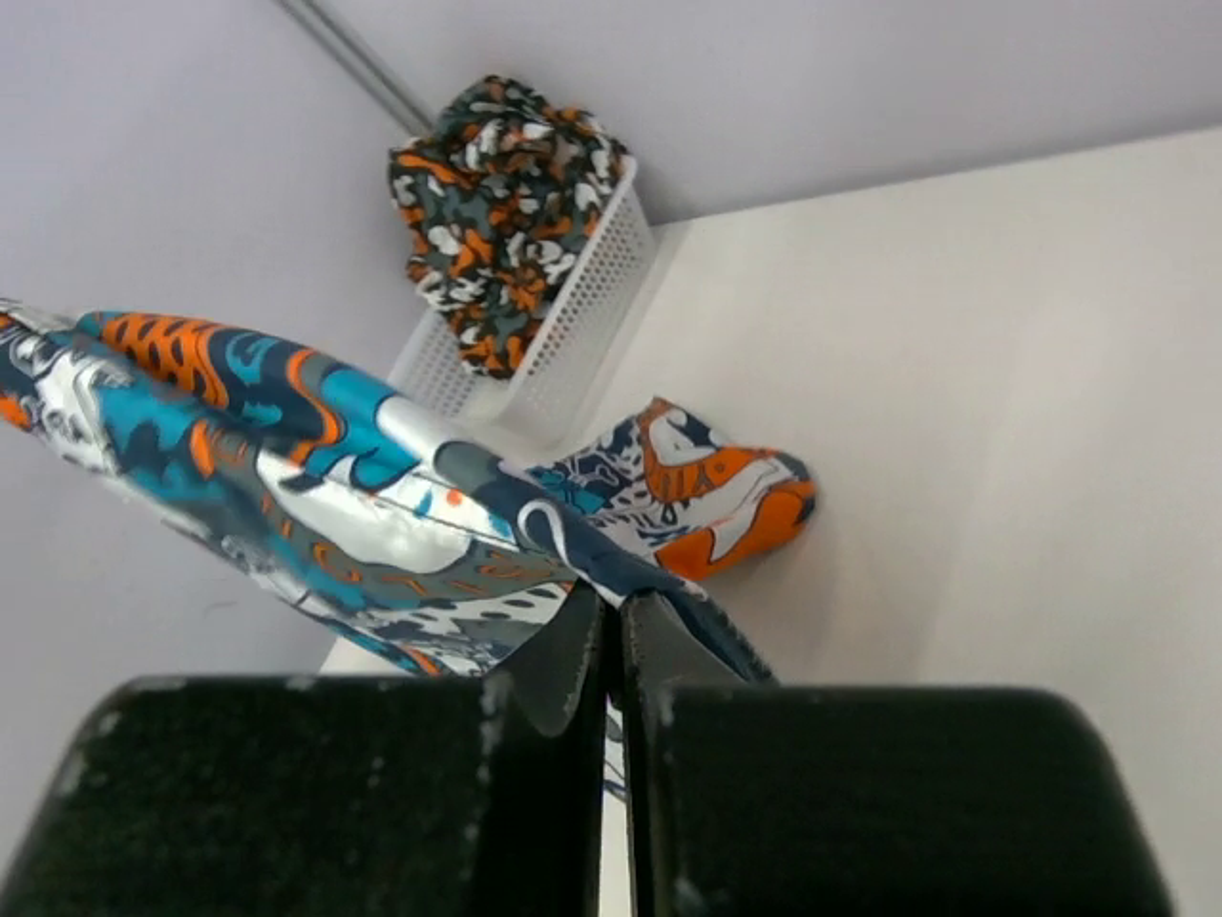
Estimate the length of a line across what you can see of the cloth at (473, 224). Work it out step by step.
Physical span ≈ 27.3 cm
Edges: (429, 304), (543, 98)
Apparent span = sqrt((543 - 429)^2 + (304 - 98)^2) = 235 px
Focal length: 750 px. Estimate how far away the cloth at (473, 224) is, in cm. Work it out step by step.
Depth = focal length * physical span / apparent span = 750 * 27.3 / 235 = 87.1 cm
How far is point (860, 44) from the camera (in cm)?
56.6
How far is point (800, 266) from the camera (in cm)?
68.0
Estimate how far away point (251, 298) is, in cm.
81.9
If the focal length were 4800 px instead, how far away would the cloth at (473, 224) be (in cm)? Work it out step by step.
Depth = focal length * physical span / apparent span = 4800 * 27.3 / 235 = 557.6 cm
